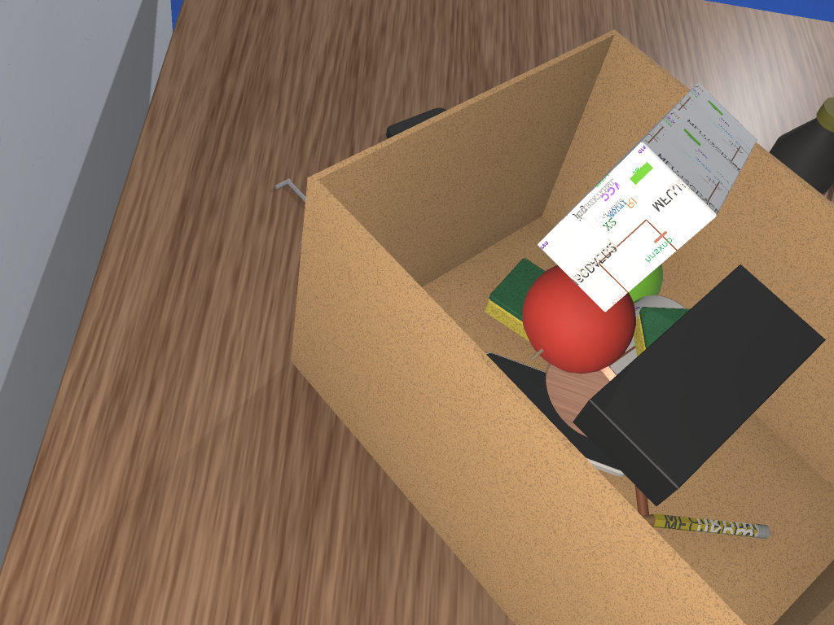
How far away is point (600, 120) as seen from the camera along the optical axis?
2.601ft

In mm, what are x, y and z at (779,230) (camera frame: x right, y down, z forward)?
(272, -61, 705)

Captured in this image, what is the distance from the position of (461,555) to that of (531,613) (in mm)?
71

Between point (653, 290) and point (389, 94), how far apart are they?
373mm

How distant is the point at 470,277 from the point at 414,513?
0.237m

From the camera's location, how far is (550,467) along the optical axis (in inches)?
21.13

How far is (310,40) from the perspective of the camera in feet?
3.325

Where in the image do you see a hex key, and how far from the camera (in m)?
[292, 186], 0.883 m

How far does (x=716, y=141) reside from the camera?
1.998 ft

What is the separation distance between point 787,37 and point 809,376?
1.906 ft

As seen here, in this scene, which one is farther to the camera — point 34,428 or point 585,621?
point 34,428

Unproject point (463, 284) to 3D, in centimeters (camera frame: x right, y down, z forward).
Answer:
(4.2, -2.5, 84.8)

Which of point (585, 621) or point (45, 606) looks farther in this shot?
point (45, 606)

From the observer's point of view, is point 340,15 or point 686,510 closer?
point 686,510

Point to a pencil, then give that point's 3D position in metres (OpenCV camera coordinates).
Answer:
(708,526), at (0.225, 0.165, 0.727)

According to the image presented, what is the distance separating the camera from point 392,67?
1008 mm

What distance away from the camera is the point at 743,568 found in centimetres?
72.9

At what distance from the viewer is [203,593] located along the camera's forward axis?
25.82 inches

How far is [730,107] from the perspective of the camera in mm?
1059
